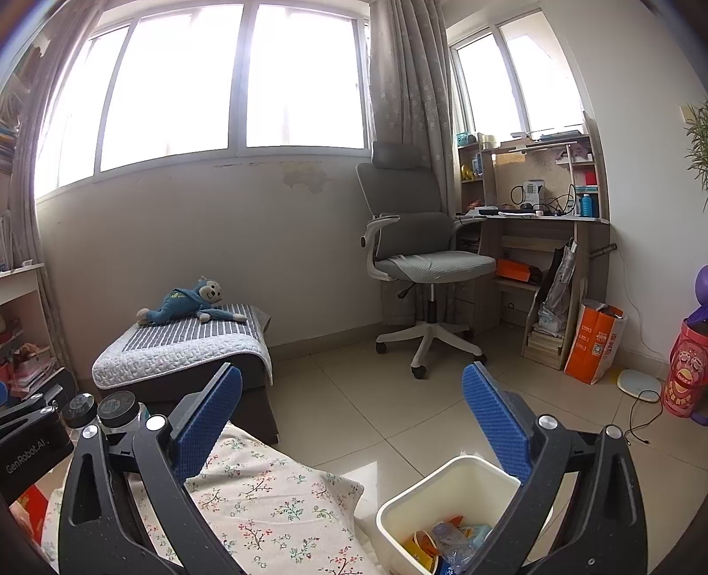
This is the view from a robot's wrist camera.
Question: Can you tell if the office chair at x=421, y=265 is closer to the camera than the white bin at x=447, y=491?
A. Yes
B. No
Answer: B

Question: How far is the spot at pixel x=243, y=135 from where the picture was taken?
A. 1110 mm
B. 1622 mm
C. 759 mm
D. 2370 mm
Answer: A

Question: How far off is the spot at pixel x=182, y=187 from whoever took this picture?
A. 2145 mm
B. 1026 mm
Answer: B

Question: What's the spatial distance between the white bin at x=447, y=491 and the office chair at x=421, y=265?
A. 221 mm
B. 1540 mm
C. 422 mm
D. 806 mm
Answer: D

